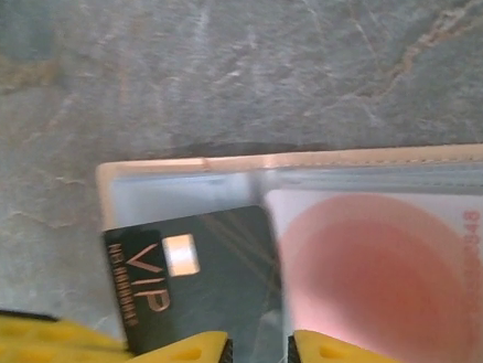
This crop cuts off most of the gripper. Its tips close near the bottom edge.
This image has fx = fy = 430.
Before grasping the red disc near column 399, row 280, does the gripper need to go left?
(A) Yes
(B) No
B
